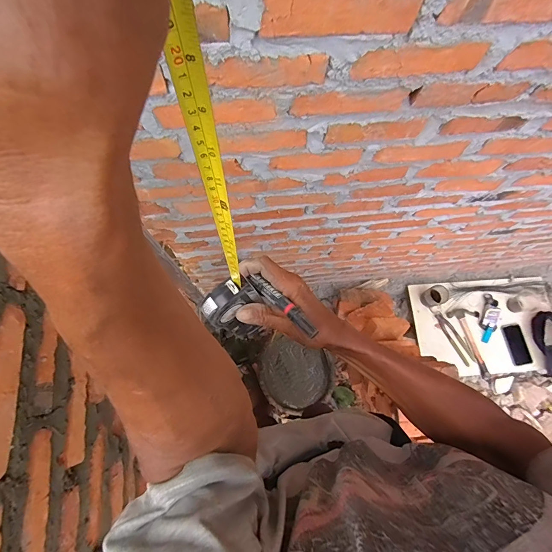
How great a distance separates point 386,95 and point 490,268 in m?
1.175

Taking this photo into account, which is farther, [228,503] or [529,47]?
[529,47]

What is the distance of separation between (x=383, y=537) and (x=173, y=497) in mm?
125

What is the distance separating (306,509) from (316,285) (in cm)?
116.5

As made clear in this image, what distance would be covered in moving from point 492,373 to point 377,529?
1365mm

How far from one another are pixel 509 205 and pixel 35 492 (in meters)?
0.987

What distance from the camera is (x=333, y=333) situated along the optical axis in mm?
386

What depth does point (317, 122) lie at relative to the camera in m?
0.474

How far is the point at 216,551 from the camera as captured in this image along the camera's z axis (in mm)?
171

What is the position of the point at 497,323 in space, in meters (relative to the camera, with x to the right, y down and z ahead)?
(0.847, 0.180, 1.297)

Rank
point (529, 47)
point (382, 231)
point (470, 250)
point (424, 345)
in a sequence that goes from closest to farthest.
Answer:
point (529, 47)
point (382, 231)
point (470, 250)
point (424, 345)

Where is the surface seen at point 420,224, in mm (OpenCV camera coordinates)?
(364, -131, 857)

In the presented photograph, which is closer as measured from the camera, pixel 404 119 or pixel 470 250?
pixel 404 119

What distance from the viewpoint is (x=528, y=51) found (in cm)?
39.2

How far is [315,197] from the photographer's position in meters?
0.675

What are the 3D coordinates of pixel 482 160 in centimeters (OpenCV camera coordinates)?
(37.1, -20.8, 60.9)

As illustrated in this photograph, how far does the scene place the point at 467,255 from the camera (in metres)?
1.176

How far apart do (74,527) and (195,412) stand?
359 millimetres

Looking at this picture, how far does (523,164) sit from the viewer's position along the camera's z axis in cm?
63.4

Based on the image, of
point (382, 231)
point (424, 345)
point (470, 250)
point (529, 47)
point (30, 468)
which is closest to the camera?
point (30, 468)

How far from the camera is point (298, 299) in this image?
1.256 ft

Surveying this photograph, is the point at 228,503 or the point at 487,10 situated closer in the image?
the point at 228,503

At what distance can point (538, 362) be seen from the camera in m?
1.273
